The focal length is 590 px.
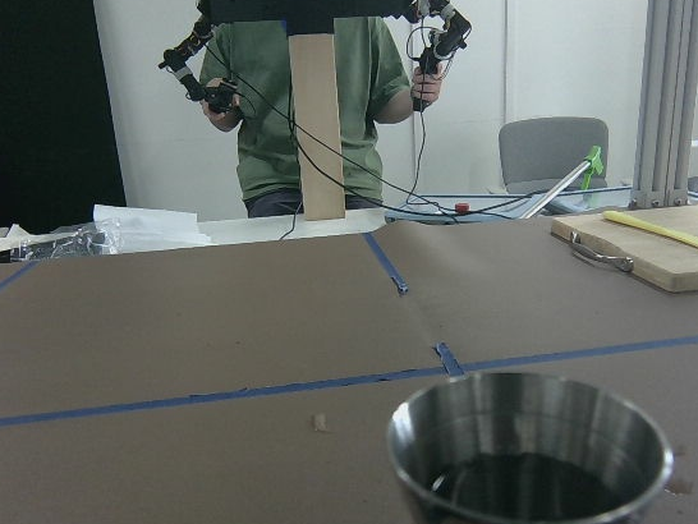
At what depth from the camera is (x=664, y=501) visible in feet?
0.82

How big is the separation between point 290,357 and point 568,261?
0.32 m

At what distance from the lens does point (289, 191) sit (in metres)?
1.58

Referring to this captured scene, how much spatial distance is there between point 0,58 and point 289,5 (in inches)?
60.44

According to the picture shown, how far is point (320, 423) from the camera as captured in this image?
13.09 inches

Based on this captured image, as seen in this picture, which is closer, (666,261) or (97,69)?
(666,261)

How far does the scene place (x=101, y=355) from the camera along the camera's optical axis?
1.458 ft

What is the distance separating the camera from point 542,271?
56.6cm

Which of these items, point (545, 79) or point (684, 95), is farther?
point (545, 79)

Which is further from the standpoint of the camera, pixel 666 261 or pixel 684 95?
pixel 684 95

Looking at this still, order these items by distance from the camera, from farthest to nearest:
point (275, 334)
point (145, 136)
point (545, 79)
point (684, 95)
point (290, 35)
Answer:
point (545, 79), point (145, 136), point (290, 35), point (684, 95), point (275, 334)

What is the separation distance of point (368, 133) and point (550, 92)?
128.3 centimetres

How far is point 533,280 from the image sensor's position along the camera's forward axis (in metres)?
0.54

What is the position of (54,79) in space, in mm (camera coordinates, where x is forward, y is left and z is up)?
(2273, 1098, 679)

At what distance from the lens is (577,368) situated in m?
0.37

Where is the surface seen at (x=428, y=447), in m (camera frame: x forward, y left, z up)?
(0.121, -0.016, -0.038)

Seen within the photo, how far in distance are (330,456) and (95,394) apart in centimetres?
17.7

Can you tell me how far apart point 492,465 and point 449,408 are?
0.02 metres

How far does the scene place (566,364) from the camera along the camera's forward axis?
0.38 m

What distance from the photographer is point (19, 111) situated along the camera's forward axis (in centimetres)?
227.4

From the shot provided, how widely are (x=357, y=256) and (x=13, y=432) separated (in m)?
0.39

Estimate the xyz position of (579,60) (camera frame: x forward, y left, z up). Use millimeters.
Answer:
(2622, -1020, 890)

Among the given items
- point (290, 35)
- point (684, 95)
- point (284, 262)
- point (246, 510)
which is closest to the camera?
point (246, 510)
